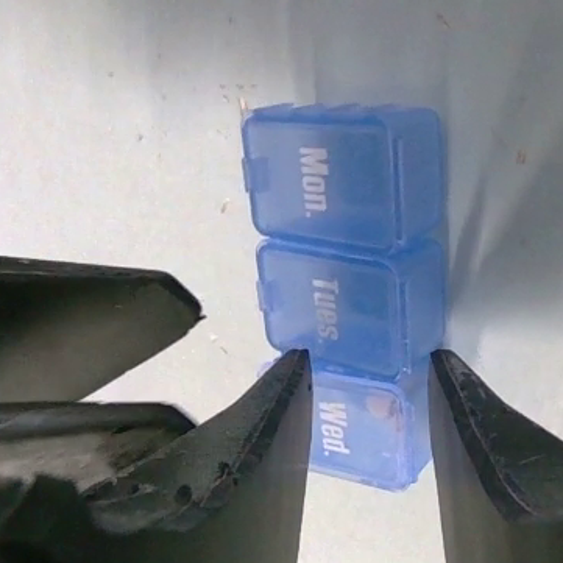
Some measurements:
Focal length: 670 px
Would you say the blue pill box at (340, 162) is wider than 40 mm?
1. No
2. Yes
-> 1
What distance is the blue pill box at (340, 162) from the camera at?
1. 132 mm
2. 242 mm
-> 1
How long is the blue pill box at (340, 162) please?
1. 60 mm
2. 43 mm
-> 2
